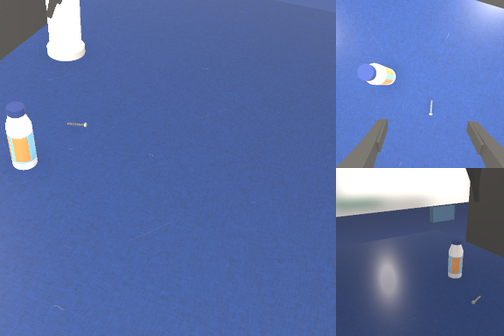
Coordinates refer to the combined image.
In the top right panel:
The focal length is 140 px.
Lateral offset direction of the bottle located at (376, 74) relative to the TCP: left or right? left
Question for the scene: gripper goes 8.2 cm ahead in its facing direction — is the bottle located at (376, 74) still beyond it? Yep.
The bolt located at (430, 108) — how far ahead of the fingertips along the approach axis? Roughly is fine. 21 cm in the pointing direction.
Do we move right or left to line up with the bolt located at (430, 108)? Looks like right.
